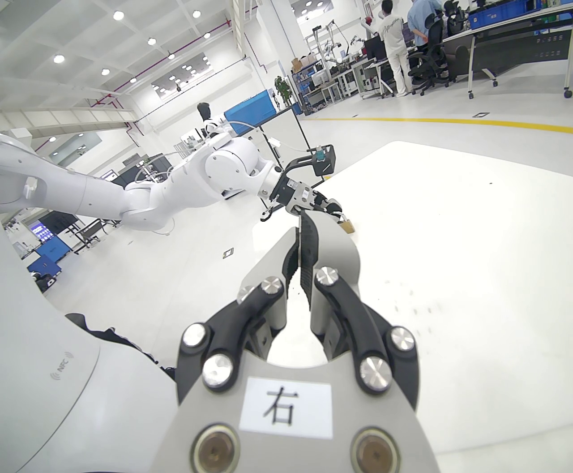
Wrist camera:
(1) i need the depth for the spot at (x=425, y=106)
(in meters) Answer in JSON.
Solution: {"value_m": 3.02}
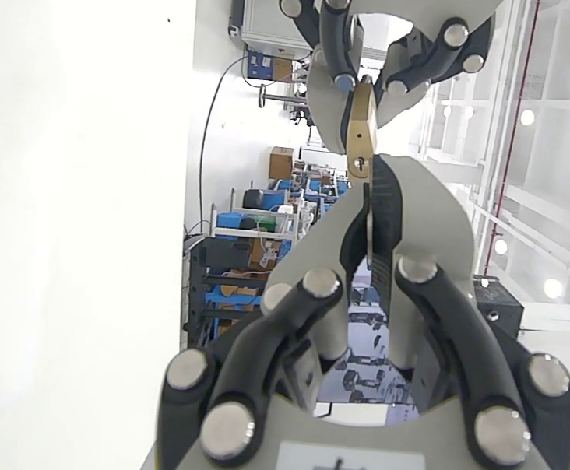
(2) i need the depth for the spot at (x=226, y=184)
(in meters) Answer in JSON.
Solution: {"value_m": 3.74}
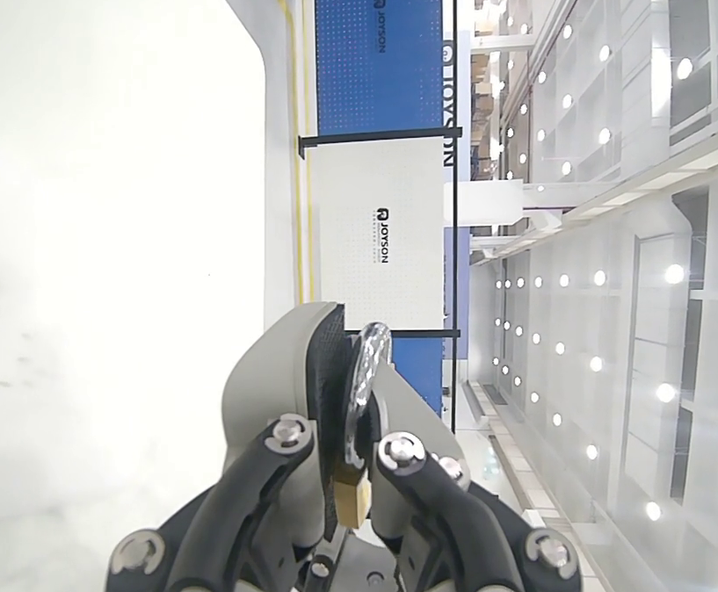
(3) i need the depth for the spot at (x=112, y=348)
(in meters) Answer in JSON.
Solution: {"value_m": 0.32}
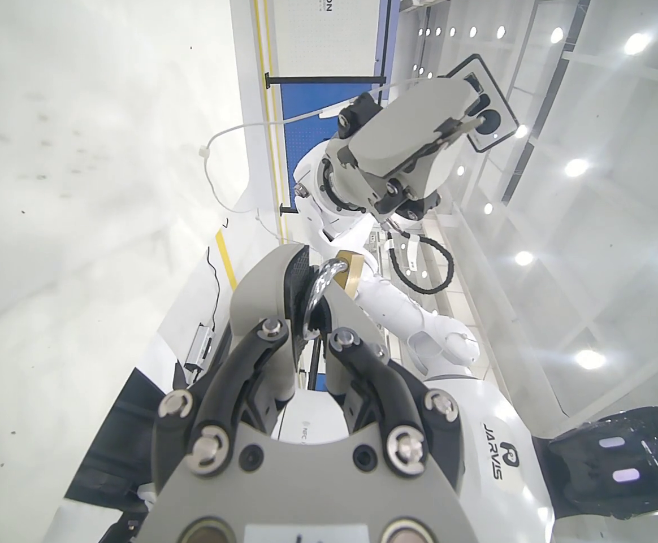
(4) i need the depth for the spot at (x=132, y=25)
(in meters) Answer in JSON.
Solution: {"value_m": 0.23}
